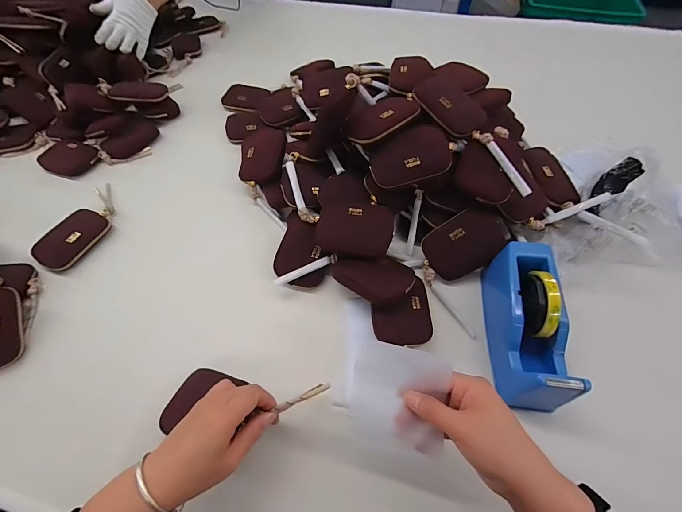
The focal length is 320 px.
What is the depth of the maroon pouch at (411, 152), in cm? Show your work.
Endpoints: (370, 171), (449, 143)
True size ≈ 12.7 cm
Size in the image = √((449 − 370)² + (171 − 143)²) = 84 px
Distance = focal length × true size / size in the image = 320 × 12.7 / 84 = 48.4 cm
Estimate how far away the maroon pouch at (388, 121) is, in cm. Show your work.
Endpoints: (348, 138), (415, 101)
True size ≈ 12.0 cm
Size in the image = √((415 − 348)² + (138 − 101)²) = 77 px
Distance = focal length × true size / size in the image = 320 × 12.0 / 77 = 49.9 cm
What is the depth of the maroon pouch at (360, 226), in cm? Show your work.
Endpoints: (315, 229), (394, 228)
True size ≈ 12.2 cm
Size in the image = √((394 − 315)² + (229 − 228)²) = 79 px
Distance = focal length × true size / size in the image = 320 × 12.2 / 79 = 49.4 cm
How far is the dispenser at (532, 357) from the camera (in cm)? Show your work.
Endpoints: (505, 247), (553, 411)
True size ≈ 22.5 cm
Size in the image = √((553 − 505)² + (411 − 247)²) = 171 px
Distance = focal length × true size / size in the image = 320 × 22.5 / 171 = 42.1 cm
